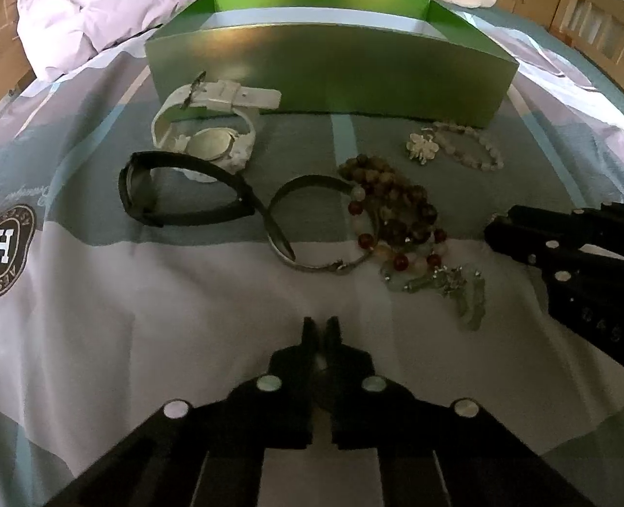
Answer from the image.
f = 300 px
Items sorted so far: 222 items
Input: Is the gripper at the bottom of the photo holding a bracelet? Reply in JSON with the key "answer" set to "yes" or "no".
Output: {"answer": "no"}
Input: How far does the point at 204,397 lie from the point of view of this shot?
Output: 4.3 inches
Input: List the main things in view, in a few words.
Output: Green box, watch, black band, bracelets, patterned sheet, black grippers
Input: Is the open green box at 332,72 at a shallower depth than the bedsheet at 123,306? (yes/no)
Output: no
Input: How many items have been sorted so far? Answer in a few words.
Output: 222 items
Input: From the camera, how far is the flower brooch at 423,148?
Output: 7.0 inches
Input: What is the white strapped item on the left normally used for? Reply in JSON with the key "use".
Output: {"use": "telling the time"}
